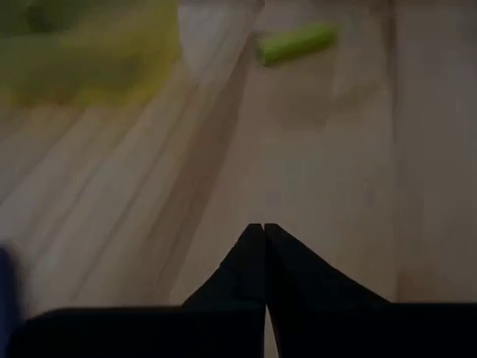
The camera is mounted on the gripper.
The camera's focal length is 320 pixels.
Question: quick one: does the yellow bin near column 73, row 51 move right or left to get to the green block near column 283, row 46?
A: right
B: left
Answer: A: right

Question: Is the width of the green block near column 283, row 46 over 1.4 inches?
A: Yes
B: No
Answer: B: No

